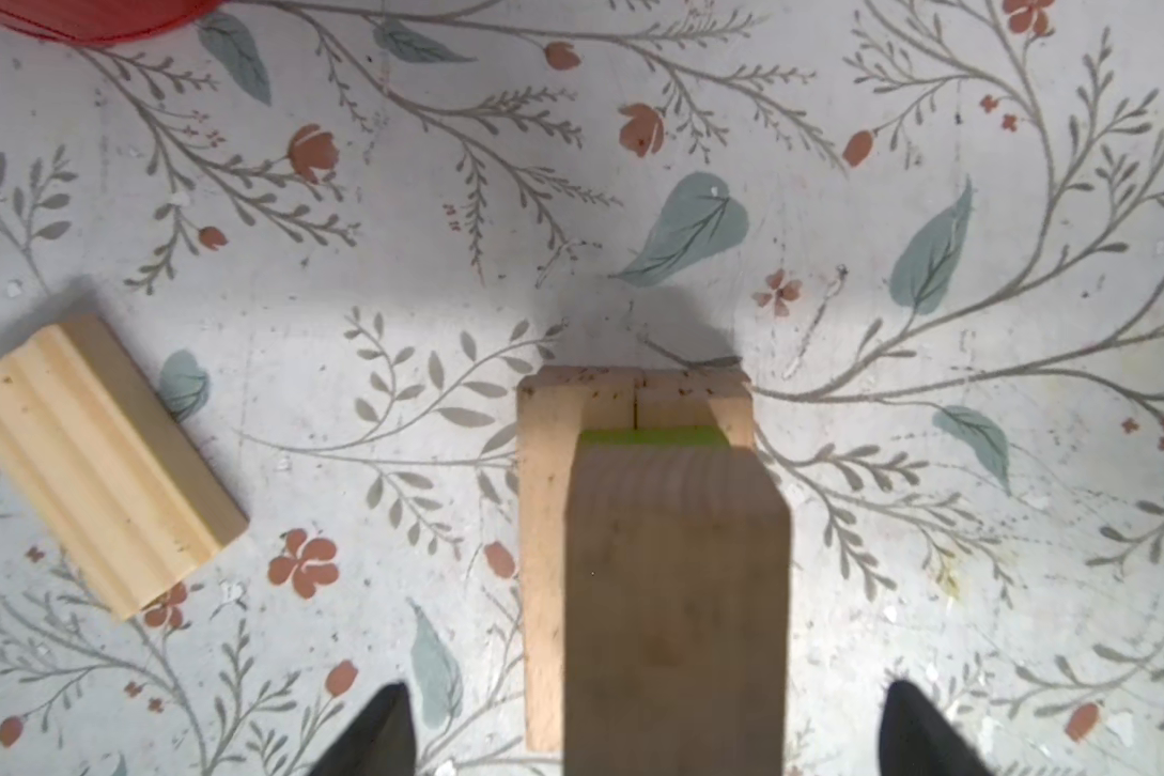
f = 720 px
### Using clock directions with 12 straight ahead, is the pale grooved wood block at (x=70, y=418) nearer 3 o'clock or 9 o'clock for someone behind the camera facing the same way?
9 o'clock

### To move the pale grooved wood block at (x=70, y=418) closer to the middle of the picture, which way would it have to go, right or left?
Right

